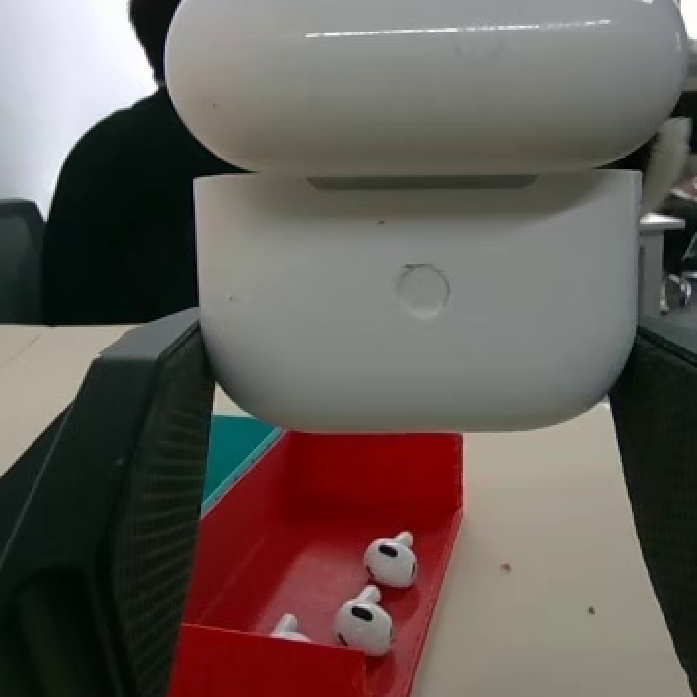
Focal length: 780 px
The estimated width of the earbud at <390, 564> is 1.9 centimetres.
